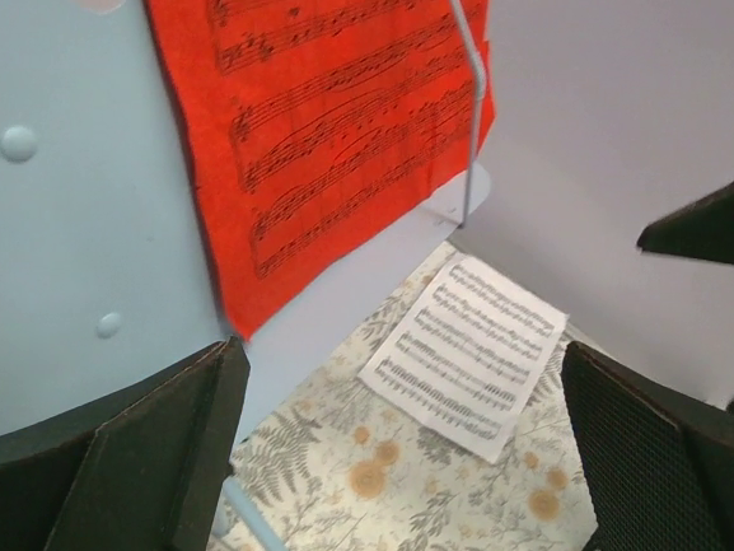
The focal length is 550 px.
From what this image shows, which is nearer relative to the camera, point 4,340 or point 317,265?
point 4,340

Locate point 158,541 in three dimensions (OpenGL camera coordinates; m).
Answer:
(-0.037, -0.048, -0.101)

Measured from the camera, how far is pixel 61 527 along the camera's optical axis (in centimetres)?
7.4

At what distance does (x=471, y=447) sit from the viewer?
2.278 feet

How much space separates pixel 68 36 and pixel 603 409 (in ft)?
0.48

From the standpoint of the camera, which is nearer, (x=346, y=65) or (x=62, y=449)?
(x=62, y=449)

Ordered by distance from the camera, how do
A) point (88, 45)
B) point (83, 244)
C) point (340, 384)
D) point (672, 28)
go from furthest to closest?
point (340, 384) → point (672, 28) → point (83, 244) → point (88, 45)

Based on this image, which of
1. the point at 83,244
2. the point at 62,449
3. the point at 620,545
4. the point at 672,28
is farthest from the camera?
the point at 672,28

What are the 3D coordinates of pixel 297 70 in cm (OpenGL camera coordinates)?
(-2.4, 7.3, -19.6)

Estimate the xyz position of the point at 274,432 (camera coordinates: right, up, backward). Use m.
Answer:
(-0.112, -0.192, -0.679)

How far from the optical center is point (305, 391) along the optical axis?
0.72 metres

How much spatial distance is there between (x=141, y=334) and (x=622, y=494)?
0.507 feet

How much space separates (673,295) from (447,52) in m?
0.62

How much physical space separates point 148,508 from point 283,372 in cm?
13.0

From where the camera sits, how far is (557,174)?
2.540 ft

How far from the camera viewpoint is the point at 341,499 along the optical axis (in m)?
0.64

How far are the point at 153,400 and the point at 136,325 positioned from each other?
9.4 centimetres

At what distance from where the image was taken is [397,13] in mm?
226

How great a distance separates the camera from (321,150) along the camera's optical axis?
8.87 inches

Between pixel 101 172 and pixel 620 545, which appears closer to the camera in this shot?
pixel 620 545

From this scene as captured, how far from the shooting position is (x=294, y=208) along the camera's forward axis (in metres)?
0.23

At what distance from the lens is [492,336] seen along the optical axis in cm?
80.6

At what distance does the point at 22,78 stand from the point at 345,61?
0.389 feet
